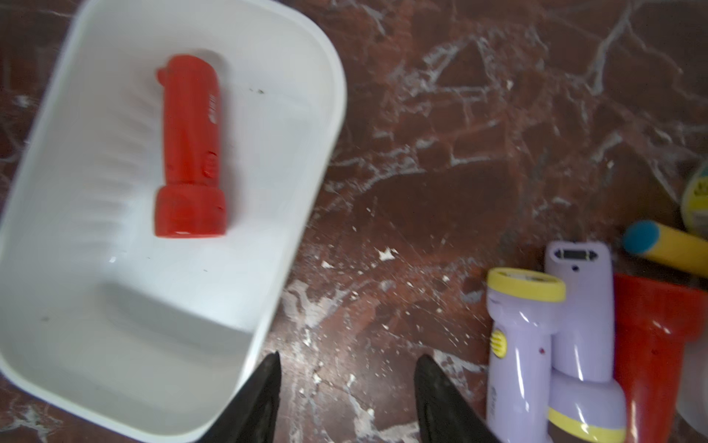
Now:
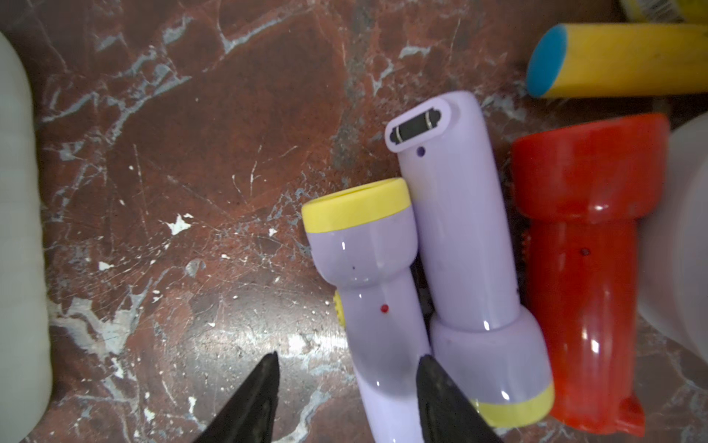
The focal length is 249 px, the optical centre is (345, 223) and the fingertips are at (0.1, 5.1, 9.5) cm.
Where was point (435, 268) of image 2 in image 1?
[567, 336]
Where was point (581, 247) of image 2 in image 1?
[653, 349]
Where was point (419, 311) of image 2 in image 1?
[550, 359]
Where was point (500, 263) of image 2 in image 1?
[605, 347]
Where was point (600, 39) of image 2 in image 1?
[676, 239]
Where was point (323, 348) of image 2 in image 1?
[456, 366]
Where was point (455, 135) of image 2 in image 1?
[599, 268]
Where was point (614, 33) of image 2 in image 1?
[684, 239]
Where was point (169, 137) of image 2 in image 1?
[399, 200]
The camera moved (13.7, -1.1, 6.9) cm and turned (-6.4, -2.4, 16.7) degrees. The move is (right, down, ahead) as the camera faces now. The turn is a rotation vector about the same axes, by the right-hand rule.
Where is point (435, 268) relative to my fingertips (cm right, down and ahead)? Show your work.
Same point in image 1: (567, 336)
Lens distortion: small
Without the rotation = (567, 336) rotated by (6.4, 2.4, -16.7) degrees = (599, 239)
Parallax in x = 599 - 435 = 164 px
Pixels from centre = 599 - 345 = 254 px
Depth = (focal length * move right - pixels from centre * move ahead) / parallax = (249 * 13.7 - 254 * 6.9) / 164 = (3411.3 - 1752.6) / 164 = 1658.7 / 164 = 10.1 cm
Right of the camera = (x - centre x) * depth / focal length = (435 - 345) * 10.1 / 249 = 3.7 cm
Down from the camera = (y - centre y) * depth / focal length = (268 - 223) * 10.1 / 249 = 1.8 cm
From the fingertips = (right, down, depth) - fingertips = (3.7, 1.8, 10.1) - (0.1, 5.1, 9.5) = (3.6, -3.3, 0.6) cm
Would closing now pinch that exact spot? no
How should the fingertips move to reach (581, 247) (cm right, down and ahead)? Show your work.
Same point in image 1: (653, 349)
Lens distortion: small
Without the rotation = (653, 349) rotated by (6.4, 2.4, -16.7) degrees = (691, 227)
Parallax in x = 691 - 581 = 110 px
Pixels from centre = 691 - 345 = 346 px
Depth = (focal length * move right - pixels from centre * move ahead) / parallax = (249 * 13.7 - 346 * 6.9) / 110 = (3411.3 - 2387.4) / 110 = 1023.9 / 110 = 9.3 cm
Right of the camera = (x - centre x) * depth / focal length = (581 - 345) * 9.3 / 249 = 8.8 cm
Down from the camera = (y - centre y) * depth / focal length = (247 - 223) * 9.3 / 249 = 0.9 cm
From the fingertips = (right, down, depth) - fingertips = (8.8, 0.9, 9.3) - (0.1, 5.1, 9.5) = (8.7, -4.2, -0.2) cm
Would closing now pinch that exact spot? no
